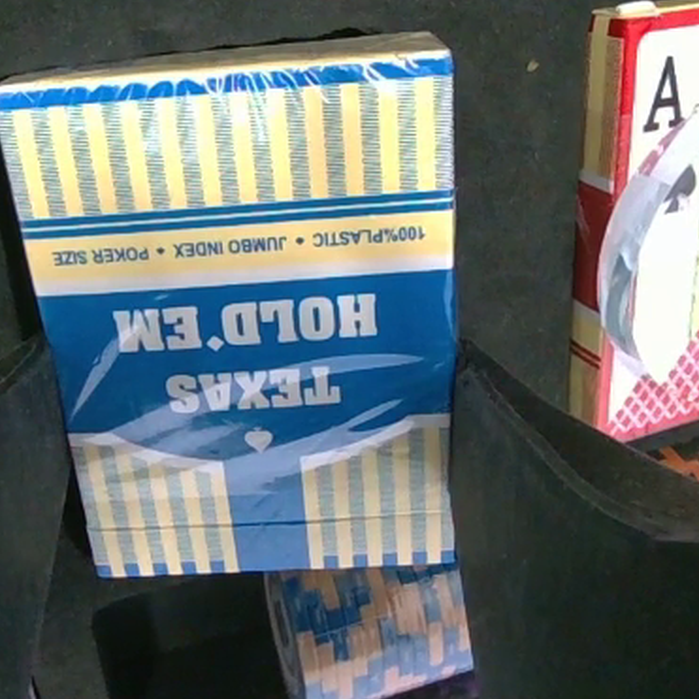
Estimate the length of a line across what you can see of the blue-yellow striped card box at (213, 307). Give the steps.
Physical size ≈ 6.4 cm
Edges: (39, 313), (455, 299)
Apparent size = √((455 − 39)² + (313 − 299)²) = 416 px
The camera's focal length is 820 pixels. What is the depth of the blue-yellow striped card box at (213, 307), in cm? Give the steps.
Distance from the camera = focal length × physical size ÷ apparent size = 820 × 6.4 ÷ 416 = 12.6 cm
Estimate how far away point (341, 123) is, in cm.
11.3
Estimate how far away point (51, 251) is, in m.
0.12
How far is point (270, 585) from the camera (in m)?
0.17
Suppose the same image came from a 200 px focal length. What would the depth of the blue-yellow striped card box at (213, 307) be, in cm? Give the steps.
Distance from the camera = focal length × physical size ÷ apparent size = 200 × 6.4 ÷ 416 = 3.1 cm
